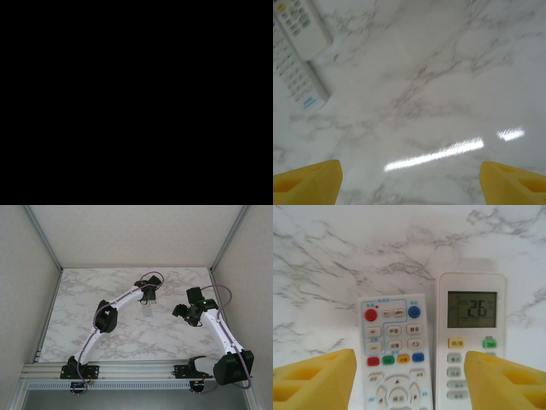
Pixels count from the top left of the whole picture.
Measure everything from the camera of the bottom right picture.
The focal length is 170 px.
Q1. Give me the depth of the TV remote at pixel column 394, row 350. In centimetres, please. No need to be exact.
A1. The z-distance from the camera to the TV remote at pixel column 394, row 350 is 12cm.

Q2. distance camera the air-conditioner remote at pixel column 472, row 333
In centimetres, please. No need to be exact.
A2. From where the picture was taken, the air-conditioner remote at pixel column 472, row 333 is about 12cm away.

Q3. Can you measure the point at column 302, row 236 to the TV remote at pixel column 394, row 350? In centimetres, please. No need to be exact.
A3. From the point at column 302, row 236 to the TV remote at pixel column 394, row 350 it is 11cm.

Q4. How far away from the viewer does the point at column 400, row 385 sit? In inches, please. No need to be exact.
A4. The point at column 400, row 385 lies at roughly 5in from the camera.

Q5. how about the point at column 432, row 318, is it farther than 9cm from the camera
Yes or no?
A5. yes

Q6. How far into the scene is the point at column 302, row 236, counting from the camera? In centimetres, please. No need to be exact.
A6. The estimated depth of the point at column 302, row 236 from the camera is 13cm.

